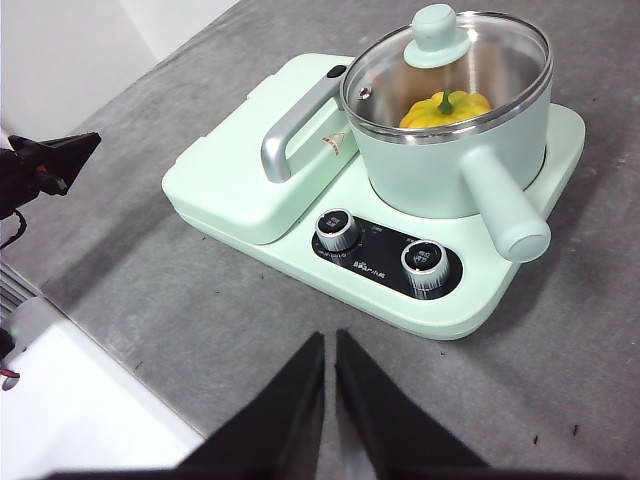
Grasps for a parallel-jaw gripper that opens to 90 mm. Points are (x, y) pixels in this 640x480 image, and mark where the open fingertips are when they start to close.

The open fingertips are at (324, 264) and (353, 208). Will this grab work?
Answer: No

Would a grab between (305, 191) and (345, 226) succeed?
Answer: No

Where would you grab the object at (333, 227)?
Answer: [[313, 212], [381, 248]]

